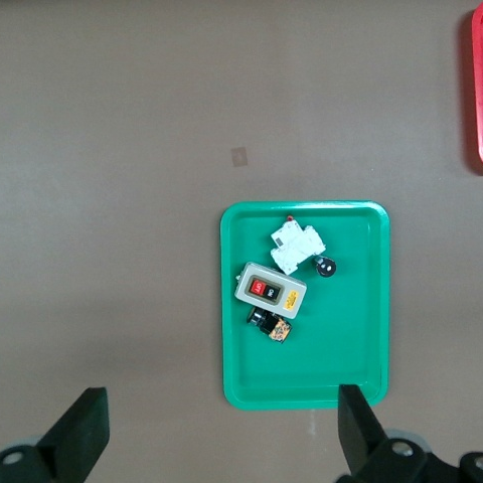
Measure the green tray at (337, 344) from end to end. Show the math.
Real size ≈ 32.9 cm
Endpoints: (305, 202), (305, 408)
Apparent size = 408 - 202 = 206 px
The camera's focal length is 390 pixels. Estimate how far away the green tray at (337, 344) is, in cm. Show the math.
Depth = focal length * real size / apparent size = 390 * 32.9 / 206 = 62.3 cm
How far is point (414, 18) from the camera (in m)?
0.609
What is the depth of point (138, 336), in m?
0.638
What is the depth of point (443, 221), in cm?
63.3
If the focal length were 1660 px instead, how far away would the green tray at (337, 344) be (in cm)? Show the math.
Depth = focal length * real size / apparent size = 1660 * 32.9 / 206 = 265.1 cm
